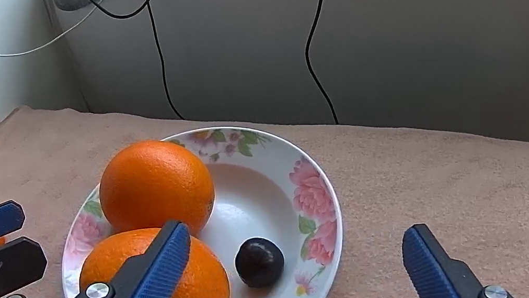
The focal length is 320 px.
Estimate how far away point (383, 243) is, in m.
0.187
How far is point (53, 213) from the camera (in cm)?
22.8
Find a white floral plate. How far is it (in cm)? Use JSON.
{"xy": [317, 187], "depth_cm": 18.9}
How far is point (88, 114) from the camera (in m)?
0.346
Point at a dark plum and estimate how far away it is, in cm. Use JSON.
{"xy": [260, 262], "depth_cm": 15.8}
